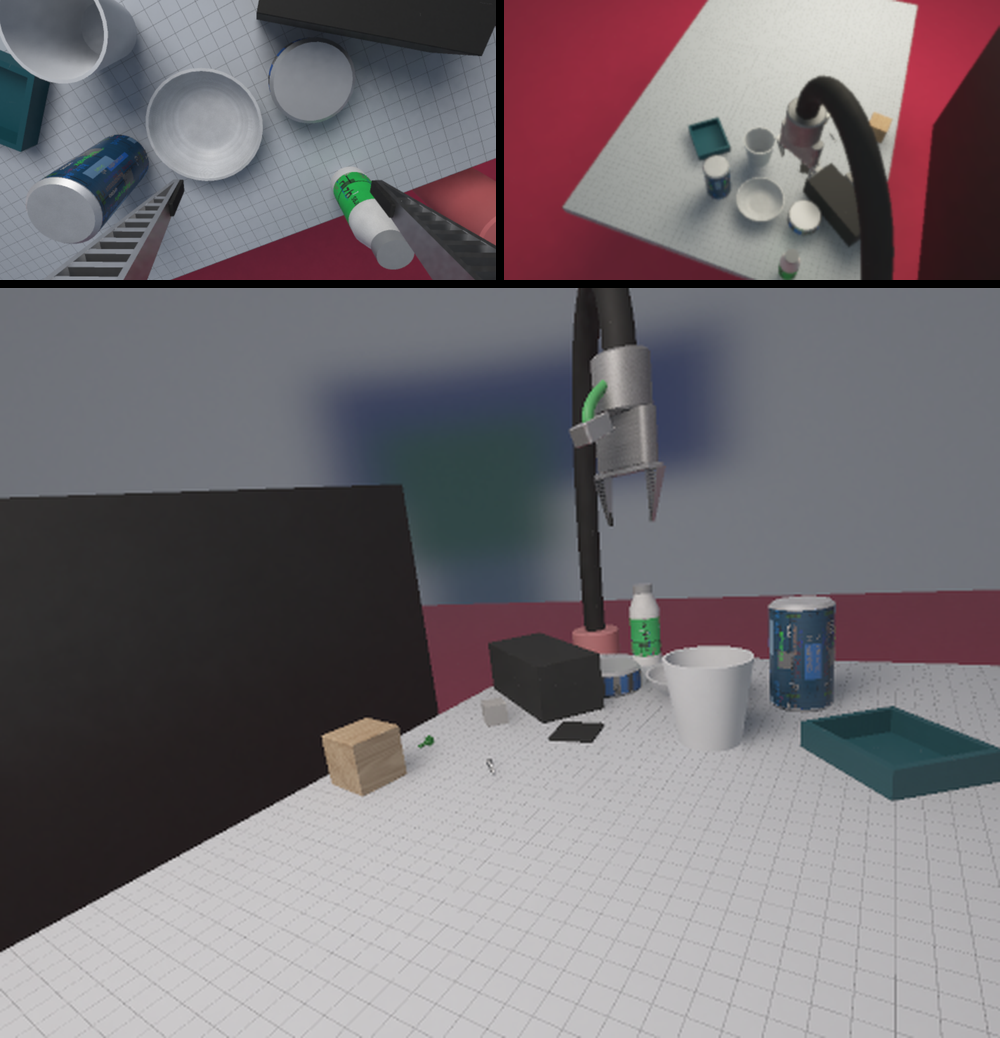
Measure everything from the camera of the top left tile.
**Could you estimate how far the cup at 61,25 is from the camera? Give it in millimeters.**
277 millimeters

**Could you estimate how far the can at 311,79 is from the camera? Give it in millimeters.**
283 millimeters

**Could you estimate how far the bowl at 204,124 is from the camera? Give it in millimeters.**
333 millimeters

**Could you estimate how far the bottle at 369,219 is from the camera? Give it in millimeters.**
261 millimeters

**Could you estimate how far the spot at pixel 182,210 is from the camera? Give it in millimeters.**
377 millimeters

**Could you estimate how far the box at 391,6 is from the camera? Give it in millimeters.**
224 millimeters

